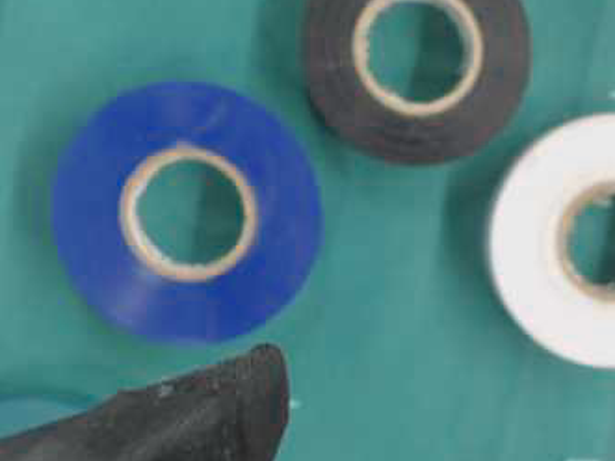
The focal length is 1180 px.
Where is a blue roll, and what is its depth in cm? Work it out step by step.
Location: (158, 125)
Opposite edges: (52, 211), (320, 211)
Span in pixels = 320 − 52 = 268 px
Real span ≈ 7.6 cm
Distance = focal length × real span / span in pixels = 1180 × 7.6 / 268 = 33.5 cm
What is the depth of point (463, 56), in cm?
36.7
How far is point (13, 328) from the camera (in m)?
0.358
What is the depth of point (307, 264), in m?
0.353
